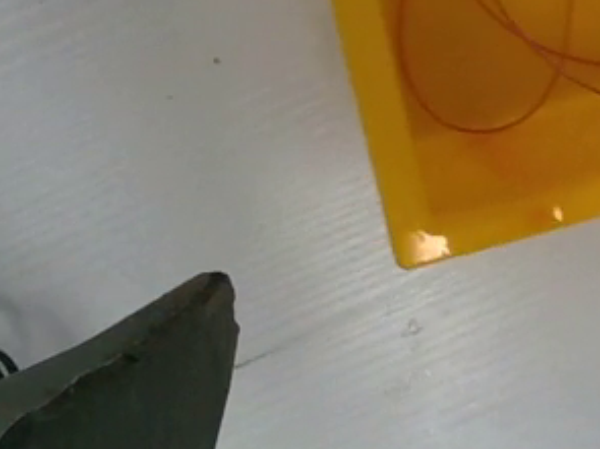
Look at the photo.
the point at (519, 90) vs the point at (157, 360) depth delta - 15.5 centimeters
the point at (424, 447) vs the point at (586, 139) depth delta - 5.5 centimeters
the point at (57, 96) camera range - 27.4 centimeters
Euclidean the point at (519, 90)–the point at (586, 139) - 3.1 centimeters
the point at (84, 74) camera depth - 27.2 centimeters
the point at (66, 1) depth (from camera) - 26.7 centimeters
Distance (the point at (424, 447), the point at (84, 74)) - 16.3 centimeters
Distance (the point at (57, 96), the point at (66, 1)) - 2.8 centimeters
